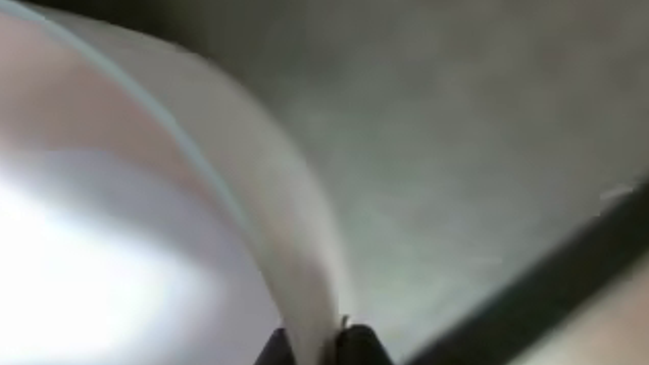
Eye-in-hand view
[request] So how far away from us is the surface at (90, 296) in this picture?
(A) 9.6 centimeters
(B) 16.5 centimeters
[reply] B
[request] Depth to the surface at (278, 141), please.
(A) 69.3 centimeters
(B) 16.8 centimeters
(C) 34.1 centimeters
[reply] B
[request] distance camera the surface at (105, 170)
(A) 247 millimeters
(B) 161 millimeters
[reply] B
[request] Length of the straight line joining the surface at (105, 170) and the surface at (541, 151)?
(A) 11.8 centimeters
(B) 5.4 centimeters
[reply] A
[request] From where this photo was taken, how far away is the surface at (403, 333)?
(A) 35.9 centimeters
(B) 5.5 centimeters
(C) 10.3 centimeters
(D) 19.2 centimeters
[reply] D
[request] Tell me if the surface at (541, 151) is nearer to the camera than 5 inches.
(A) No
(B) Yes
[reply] A
